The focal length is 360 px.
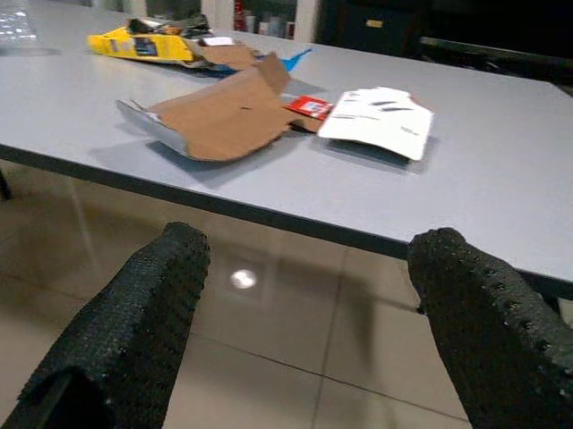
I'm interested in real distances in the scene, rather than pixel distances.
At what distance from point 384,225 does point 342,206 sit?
35mm

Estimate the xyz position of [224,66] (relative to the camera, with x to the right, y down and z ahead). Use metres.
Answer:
(-0.088, -0.209, 0.522)

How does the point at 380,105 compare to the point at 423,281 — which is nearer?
the point at 423,281

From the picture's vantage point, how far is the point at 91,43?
560 millimetres

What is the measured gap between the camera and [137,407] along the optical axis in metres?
0.061

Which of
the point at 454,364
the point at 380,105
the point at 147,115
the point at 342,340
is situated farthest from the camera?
the point at 342,340

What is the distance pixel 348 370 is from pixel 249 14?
133.3 cm

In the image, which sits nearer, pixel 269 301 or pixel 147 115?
pixel 147 115

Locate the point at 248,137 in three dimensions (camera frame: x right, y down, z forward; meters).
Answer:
(-0.035, -0.069, 0.341)

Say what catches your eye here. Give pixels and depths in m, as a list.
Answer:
- cardboard (224, 112): 0.405 m

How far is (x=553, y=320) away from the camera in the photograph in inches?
2.37

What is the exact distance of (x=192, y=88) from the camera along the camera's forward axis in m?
0.482

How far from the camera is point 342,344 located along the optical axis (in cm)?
96.0

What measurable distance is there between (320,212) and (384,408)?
29.79 inches

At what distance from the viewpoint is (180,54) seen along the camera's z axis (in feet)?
1.686

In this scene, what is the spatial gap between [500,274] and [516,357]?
1.6 cm

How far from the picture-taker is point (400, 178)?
0.329m

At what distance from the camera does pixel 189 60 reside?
51.0cm
